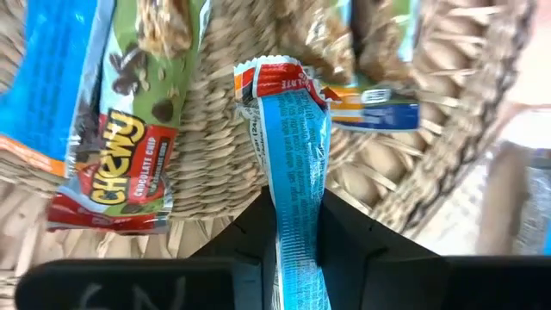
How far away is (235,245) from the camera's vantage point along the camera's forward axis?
62 mm

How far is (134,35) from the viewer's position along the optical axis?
0.09 meters

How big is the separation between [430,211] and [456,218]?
0.02 m

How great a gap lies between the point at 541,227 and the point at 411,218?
0.252 ft

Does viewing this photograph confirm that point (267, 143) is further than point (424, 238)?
No

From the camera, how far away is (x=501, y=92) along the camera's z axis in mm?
159

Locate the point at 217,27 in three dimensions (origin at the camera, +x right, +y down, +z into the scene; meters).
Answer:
(-0.023, -0.052, 0.117)

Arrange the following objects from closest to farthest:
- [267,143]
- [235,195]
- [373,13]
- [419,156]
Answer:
1. [267,143]
2. [373,13]
3. [235,195]
4. [419,156]

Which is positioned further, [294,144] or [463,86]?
[463,86]

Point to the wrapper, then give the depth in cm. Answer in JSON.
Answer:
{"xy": [298, 219], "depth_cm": 8.8}

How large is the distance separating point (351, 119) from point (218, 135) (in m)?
0.06

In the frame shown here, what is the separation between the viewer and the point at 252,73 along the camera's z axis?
81 millimetres

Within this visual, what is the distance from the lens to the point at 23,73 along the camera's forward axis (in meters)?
0.09

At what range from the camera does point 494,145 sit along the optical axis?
0.17 m

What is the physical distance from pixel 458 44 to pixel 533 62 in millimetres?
59

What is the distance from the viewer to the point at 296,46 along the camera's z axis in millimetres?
107

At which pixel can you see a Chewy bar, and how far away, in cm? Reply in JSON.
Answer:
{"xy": [120, 129], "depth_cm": 9.0}

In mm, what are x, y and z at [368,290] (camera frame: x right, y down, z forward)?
(21, 30, 62)

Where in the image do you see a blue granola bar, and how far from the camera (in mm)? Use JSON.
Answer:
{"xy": [293, 137], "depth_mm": 84}

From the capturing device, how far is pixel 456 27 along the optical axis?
14.4 cm
